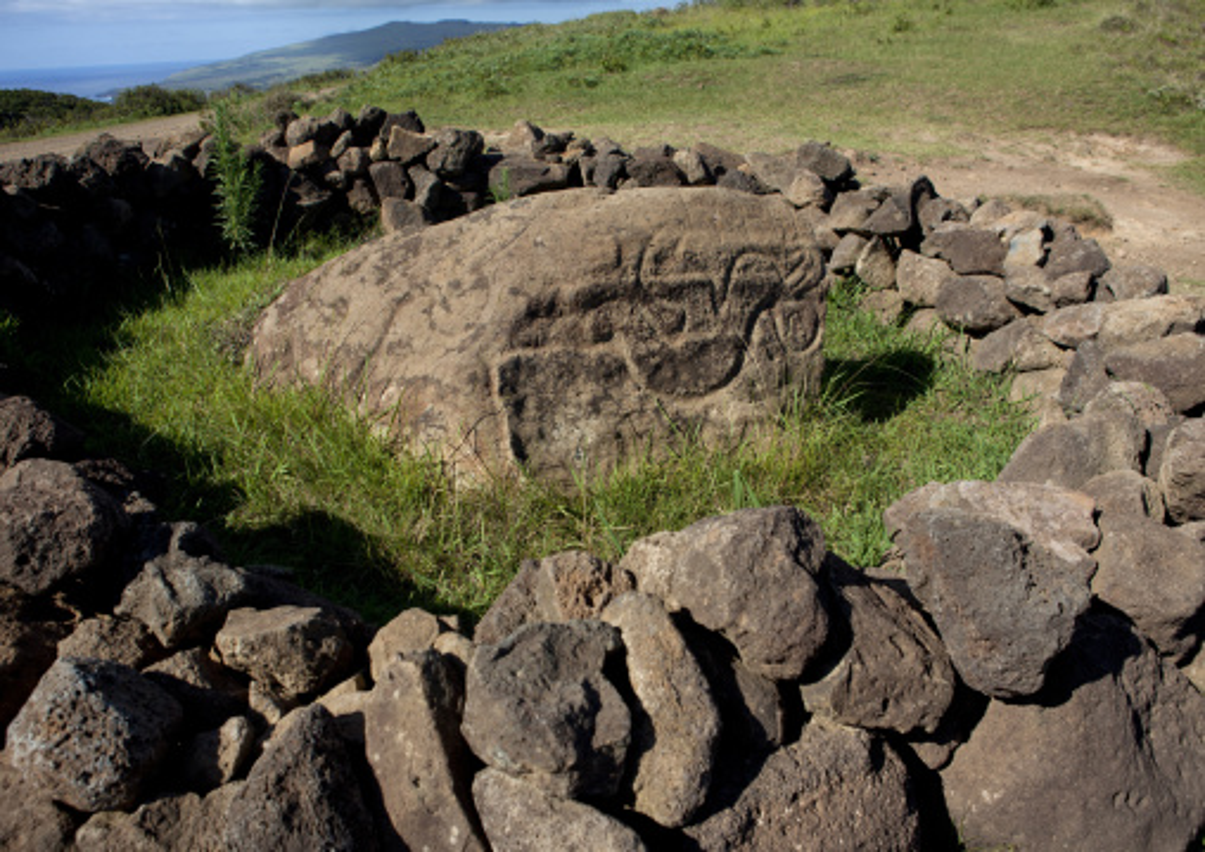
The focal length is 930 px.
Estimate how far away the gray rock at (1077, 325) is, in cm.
462.9
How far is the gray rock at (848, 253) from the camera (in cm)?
635.9
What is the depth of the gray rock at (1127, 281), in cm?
484.0
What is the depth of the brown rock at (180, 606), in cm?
239.3
